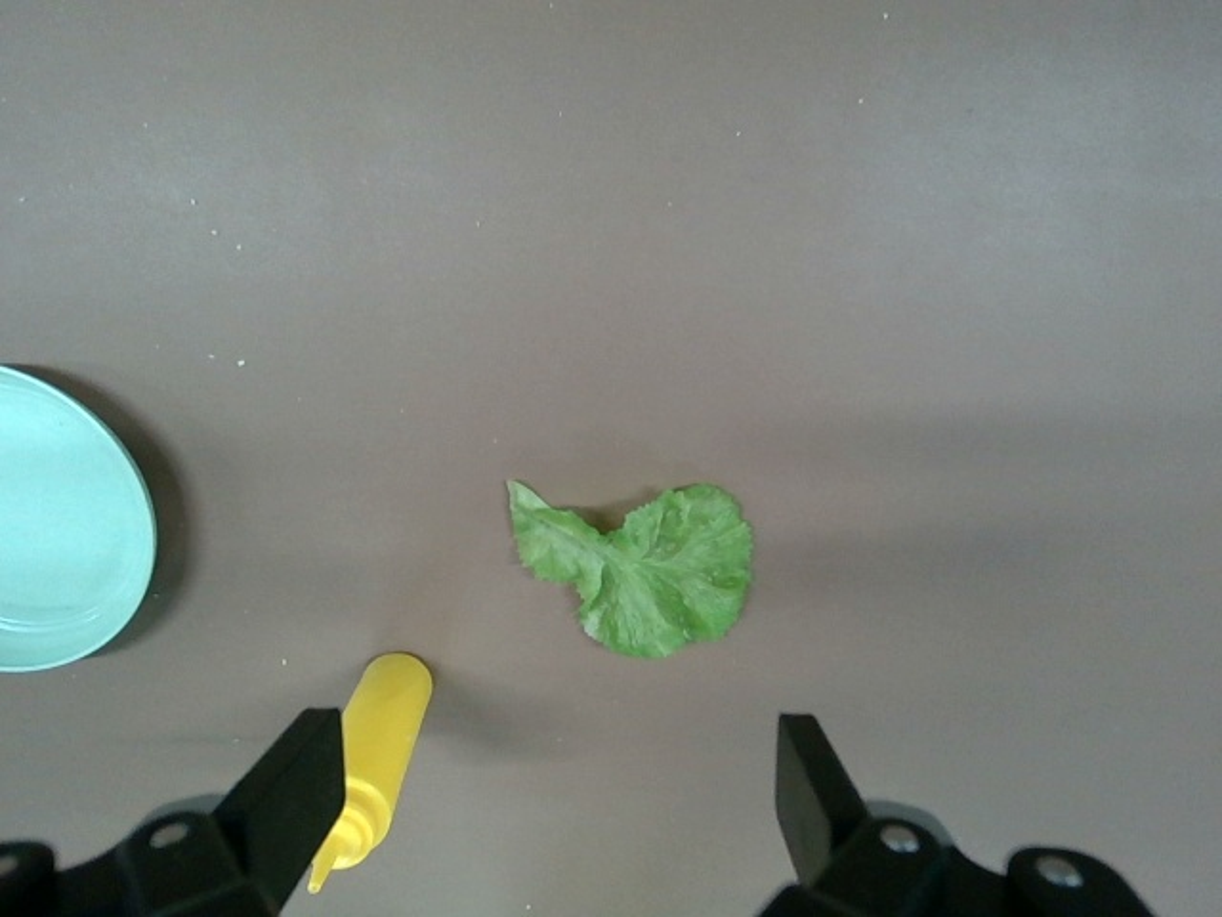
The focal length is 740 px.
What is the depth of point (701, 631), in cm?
48.8
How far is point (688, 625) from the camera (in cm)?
48.6
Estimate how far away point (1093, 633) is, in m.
0.51
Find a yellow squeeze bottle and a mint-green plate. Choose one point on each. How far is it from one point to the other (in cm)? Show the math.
Yellow squeeze bottle: at (384, 715), depth ≈ 43.5 cm
Mint-green plate: at (79, 526), depth ≈ 46.8 cm
Offset across the image ≈ 23.3 cm
Depth offset = 46.8 − 43.5 = 3.3 cm
Total distance = √(offset across the image² + depth offset²) = √(23.3² + 3.3²) = 23.5 cm
